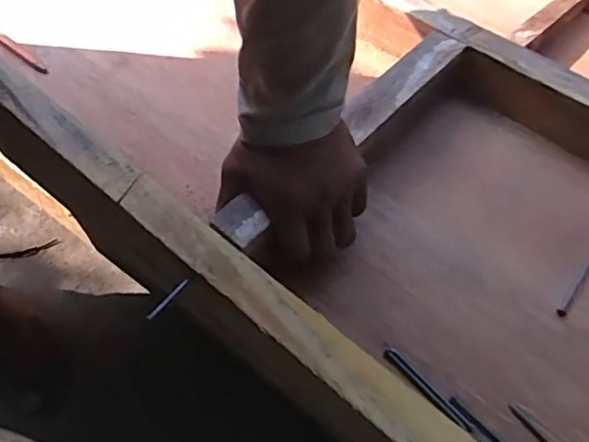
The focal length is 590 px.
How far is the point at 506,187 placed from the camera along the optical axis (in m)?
0.560

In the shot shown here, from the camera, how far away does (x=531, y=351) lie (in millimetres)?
495

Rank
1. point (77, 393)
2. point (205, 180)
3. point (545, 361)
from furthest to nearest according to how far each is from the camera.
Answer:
point (77, 393) > point (205, 180) > point (545, 361)

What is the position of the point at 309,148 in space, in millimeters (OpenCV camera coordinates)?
(11, -58, 469)

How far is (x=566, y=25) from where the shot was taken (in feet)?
4.120

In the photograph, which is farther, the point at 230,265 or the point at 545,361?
the point at 545,361

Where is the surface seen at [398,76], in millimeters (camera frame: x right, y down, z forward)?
(97, -139, 570)

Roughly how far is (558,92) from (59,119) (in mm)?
460

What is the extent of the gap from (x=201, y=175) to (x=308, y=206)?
13.3 centimetres

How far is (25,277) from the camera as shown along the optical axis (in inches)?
32.75

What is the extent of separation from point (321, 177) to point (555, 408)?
239mm

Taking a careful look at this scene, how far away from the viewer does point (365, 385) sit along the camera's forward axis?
404 millimetres

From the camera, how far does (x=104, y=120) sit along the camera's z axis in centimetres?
56.5

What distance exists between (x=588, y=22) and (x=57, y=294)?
1118mm

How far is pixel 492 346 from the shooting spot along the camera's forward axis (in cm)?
49.3

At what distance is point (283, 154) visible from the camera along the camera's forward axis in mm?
459

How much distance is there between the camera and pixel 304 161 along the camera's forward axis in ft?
1.524

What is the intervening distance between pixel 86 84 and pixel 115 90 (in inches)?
1.22

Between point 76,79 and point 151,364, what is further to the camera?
point 151,364

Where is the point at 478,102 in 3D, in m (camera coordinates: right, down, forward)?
(0.181, -0.120, 0.612)

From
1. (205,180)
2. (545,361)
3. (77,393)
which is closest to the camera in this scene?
(545,361)

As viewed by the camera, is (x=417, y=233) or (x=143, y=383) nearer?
(x=417, y=233)

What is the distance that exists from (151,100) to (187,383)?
386 mm
